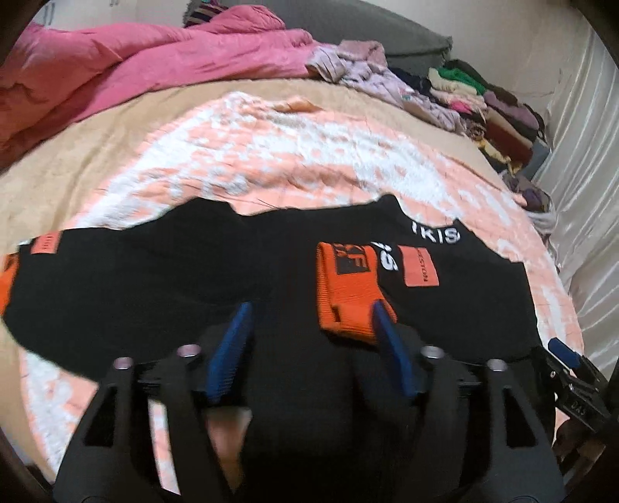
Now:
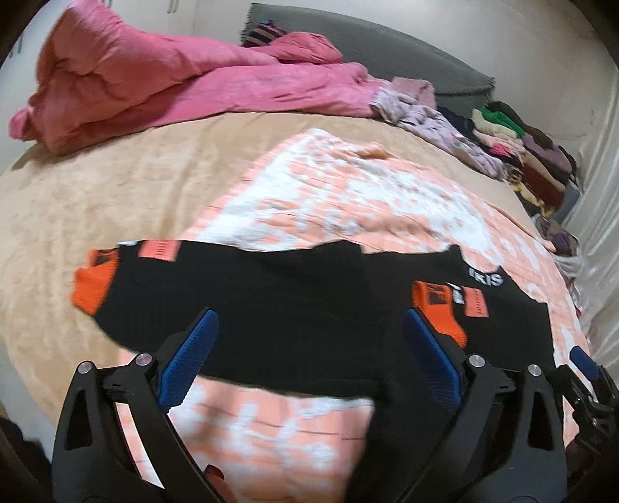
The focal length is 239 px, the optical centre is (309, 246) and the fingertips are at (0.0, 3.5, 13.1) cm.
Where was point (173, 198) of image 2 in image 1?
[69, 189]
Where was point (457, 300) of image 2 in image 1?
[386, 266]
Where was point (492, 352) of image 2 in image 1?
[448, 328]
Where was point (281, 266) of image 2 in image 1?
[134, 241]
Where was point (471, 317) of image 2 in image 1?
[413, 287]
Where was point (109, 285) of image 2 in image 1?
[11, 287]
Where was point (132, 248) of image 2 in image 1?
[27, 247]
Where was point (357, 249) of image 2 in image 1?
[223, 209]
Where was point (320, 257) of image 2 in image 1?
[170, 222]
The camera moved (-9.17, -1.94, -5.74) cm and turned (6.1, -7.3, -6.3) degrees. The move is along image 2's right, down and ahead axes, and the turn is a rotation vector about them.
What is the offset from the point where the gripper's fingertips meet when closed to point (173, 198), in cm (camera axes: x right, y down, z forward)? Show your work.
In image 1: (69, 189)
Lens distortion: too large to triangulate
Depth ~ 29.0 cm
Right of the camera ~ -18.9 cm
Down from the camera ~ -6.7 cm
From the fingertips = (right, down, depth) - fingertips = (-18.9, -6.7, 29.0) - (0.0, 3.5, 13.1) = (-18.9, -10.2, 15.9) cm
Between the fingers? no
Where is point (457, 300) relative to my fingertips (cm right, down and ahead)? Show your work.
In image 1: (386, 266)
Lens distortion: too large to triangulate
Depth ~ 25.0 cm
Right of the camera ~ 18.4 cm
Down from the camera ~ 6.7 cm
From the fingertips = (right, down, depth) - fingertips = (18.4, 6.7, 25.0) - (0.0, 3.5, 13.1) = (18.4, 3.2, 11.9) cm
Between the fingers? no
